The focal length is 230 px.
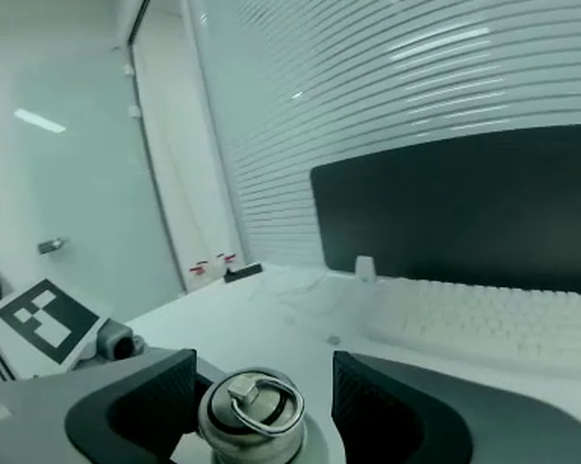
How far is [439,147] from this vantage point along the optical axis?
12.05 inches

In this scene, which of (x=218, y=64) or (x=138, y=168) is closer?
(x=218, y=64)

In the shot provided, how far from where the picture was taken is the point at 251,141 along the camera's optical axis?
61.7cm

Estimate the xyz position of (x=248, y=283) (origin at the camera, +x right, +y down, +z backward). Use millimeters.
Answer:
(-108, 135, -579)

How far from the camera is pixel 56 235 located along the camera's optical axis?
0.938 meters

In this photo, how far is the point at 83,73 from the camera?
3.110 feet

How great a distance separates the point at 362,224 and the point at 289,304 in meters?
0.210

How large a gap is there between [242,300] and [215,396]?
41.3cm

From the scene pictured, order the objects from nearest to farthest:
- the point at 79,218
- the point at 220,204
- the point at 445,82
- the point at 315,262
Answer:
the point at 445,82 → the point at 315,262 → the point at 79,218 → the point at 220,204

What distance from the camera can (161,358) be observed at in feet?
0.234

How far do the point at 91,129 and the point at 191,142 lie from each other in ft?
2.602

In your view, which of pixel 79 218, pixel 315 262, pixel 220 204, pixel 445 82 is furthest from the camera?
pixel 220 204

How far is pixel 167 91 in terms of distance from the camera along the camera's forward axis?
154.4cm

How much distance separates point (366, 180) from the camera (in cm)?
40.3

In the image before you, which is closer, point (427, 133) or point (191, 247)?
point (427, 133)

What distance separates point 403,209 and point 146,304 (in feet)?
5.080

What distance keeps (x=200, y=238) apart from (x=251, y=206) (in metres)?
1.240

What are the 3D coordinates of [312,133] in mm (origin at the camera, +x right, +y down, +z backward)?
(51, -215, -483)

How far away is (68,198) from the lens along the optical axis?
97.9cm

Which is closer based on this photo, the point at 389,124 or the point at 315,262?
the point at 389,124

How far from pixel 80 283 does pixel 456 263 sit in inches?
67.32

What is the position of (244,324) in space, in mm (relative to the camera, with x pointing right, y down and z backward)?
(-83, 171, -395)

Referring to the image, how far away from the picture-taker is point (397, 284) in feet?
1.204
